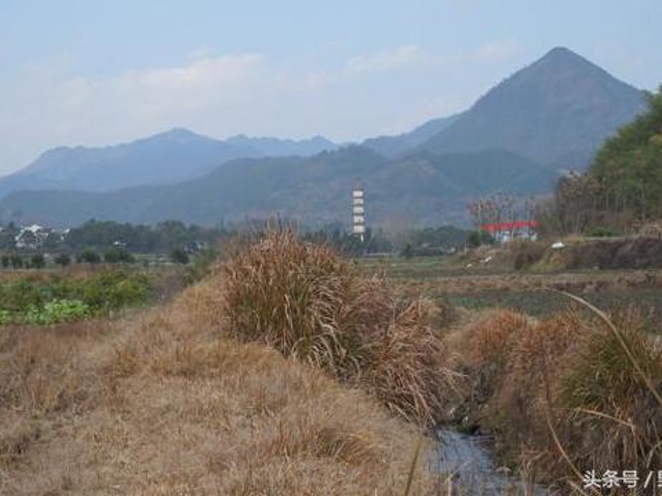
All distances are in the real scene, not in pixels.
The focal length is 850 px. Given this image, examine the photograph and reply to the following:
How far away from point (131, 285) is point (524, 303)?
1083cm

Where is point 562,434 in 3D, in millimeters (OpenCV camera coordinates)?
(2160, 1749, 8028)

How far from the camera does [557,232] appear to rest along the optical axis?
5831 centimetres

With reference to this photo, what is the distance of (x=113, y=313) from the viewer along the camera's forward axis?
711 inches

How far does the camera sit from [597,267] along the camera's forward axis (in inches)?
1548

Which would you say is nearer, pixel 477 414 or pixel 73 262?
pixel 477 414

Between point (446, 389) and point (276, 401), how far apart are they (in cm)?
371

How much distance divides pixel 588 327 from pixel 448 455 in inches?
78.5

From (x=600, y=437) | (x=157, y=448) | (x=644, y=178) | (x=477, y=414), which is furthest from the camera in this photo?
(x=644, y=178)

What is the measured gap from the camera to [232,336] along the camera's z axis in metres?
8.58

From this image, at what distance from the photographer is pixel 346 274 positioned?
30.1 ft

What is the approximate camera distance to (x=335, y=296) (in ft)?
28.6

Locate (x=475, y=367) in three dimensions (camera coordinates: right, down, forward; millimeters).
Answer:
(2053, 1702, 12190)

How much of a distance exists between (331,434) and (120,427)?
5.43ft

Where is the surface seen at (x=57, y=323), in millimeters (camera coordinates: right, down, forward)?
(-5492, 1508, 16877)

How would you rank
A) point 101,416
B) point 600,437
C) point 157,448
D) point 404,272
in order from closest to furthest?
point 157,448
point 101,416
point 600,437
point 404,272

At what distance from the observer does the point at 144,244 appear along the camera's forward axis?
73571 mm

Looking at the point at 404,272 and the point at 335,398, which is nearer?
the point at 335,398

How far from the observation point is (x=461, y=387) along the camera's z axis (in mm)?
11186

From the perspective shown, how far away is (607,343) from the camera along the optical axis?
24.9 ft

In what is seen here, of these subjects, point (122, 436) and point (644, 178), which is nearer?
point (122, 436)

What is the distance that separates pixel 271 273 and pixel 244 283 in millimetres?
309

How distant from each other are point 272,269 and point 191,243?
2454 inches
